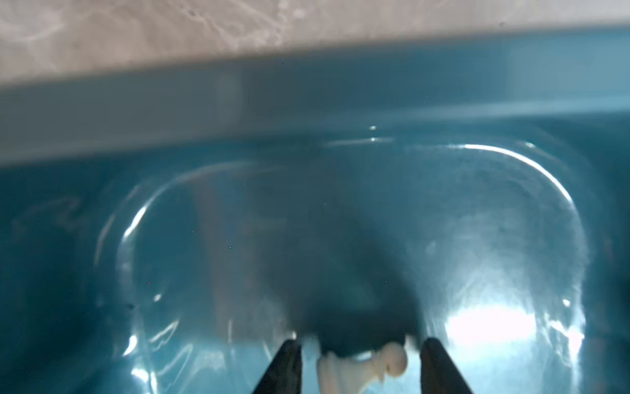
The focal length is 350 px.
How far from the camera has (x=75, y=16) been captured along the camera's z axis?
0.095 metres

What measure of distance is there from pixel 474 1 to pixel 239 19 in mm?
59

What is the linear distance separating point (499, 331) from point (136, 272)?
103 mm

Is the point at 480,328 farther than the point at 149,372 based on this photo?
No

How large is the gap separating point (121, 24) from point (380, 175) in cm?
7.6

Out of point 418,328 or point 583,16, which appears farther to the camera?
point 418,328

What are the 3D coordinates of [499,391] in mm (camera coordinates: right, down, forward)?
(54, 53, 100)

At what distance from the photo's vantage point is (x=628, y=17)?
0.228 feet

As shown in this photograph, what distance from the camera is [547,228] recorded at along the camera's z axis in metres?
0.083

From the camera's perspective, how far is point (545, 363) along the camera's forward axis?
0.095m

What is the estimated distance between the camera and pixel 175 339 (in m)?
0.113

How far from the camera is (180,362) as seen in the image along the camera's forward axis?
0.116 m

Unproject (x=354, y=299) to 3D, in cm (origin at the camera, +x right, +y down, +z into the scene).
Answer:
(1.2, 2.6, 9.9)

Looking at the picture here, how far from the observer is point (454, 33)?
0.259ft

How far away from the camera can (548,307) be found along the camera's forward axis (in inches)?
3.52

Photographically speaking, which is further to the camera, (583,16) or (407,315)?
(407,315)

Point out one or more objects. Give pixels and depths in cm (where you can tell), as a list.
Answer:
- teal tray [362, 83]
- white pawn [351, 375]: 10.3 cm
